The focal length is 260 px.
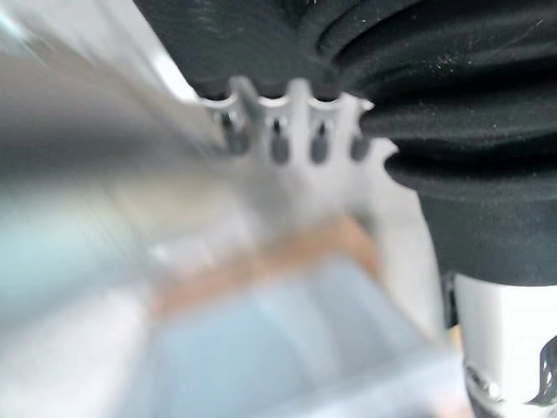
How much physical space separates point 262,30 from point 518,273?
0.339ft

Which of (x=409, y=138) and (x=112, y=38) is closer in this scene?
(x=409, y=138)

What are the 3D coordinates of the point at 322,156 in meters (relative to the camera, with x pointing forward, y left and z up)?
(0.172, -0.023, 0.040)

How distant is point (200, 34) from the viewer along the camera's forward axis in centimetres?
8.3

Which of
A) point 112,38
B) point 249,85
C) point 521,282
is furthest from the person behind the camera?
point 112,38

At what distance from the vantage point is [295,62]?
89mm

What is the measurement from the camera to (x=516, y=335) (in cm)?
9.2

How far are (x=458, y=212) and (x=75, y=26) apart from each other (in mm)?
355

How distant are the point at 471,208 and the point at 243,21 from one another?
0.275ft

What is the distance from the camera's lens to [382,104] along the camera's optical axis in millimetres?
70

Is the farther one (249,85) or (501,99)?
(249,85)

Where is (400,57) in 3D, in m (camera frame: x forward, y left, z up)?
(0.061, -0.026, 0.037)

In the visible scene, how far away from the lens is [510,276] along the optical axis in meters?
0.077

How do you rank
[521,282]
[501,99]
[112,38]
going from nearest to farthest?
1. [501,99]
2. [521,282]
3. [112,38]

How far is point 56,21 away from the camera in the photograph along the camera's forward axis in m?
0.239

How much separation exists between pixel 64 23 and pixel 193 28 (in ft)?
0.893

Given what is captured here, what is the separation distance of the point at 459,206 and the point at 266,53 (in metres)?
0.077

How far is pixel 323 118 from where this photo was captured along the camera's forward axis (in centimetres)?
13.7

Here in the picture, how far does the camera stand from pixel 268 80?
0.100 m

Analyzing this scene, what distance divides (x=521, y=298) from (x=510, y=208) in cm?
3.5

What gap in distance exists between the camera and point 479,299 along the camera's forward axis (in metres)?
0.090

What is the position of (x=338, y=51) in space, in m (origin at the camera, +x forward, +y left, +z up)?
(0.074, -0.014, 0.046)

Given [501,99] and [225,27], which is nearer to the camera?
[501,99]
